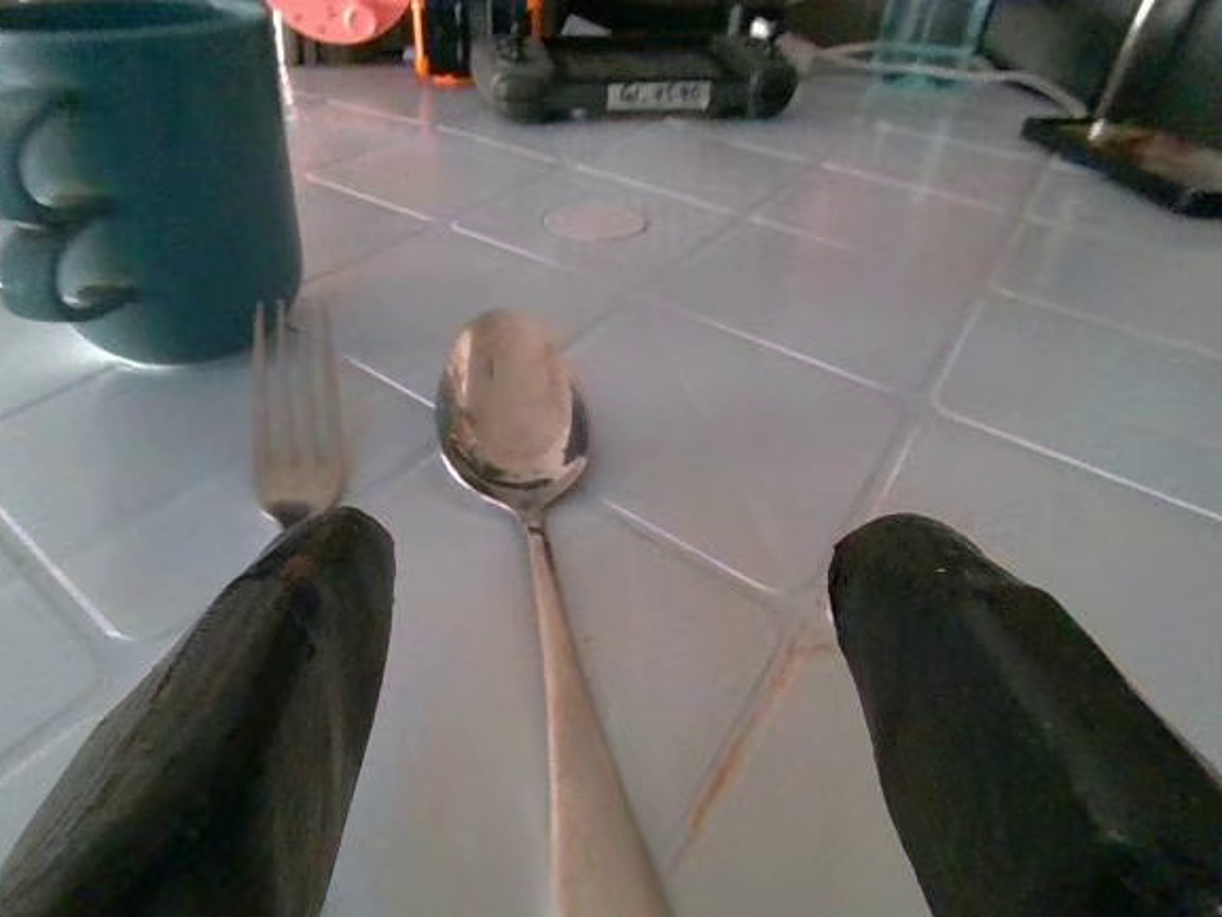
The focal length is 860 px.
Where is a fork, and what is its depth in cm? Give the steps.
Position in the image: (297, 414)
Endpoints: (253, 409), (342, 409)
Size in pixels = 342 − 253 = 89 px
Physical size ≈ 2.5 cm
Distance from the camera = focal length × physical size ÷ size in pixels = 860 × 2.5 ÷ 89 = 24.2 cm
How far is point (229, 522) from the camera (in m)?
0.201
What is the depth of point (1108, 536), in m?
0.208
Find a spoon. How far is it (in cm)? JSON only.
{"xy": [524, 456], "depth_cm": 21.6}
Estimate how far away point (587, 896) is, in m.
0.130
